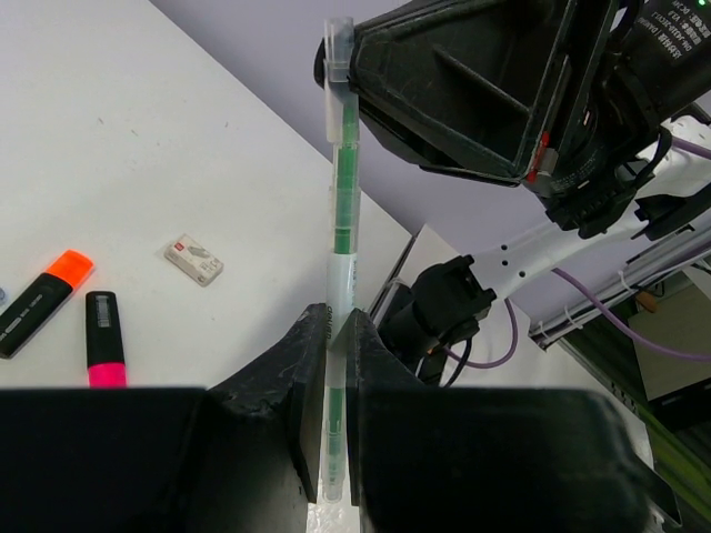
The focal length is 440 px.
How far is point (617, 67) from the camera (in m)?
0.219
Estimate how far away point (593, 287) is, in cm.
74.0
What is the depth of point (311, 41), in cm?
71.0
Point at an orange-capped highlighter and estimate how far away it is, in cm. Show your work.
Location: (36, 305)
Edges: (26, 290), (52, 315)
Size in pixels = sqrt((52 - 26)^2 + (315 - 290)^2) = 36 px
Real size ≈ 2.7 cm
Depth = focal length * real size / size in pixels = 440 * 2.7 / 36 = 33.0 cm
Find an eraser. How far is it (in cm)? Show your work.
Location: (186, 254)
Edges: (173, 243), (215, 277)
Size in pixels = sqrt((215 - 173)^2 + (277 - 243)^2) = 54 px
Real size ≈ 5.5 cm
Depth = focal length * real size / size in pixels = 440 * 5.5 / 54 = 44.8 cm
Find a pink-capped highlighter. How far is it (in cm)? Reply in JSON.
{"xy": [104, 343], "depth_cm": 35.5}
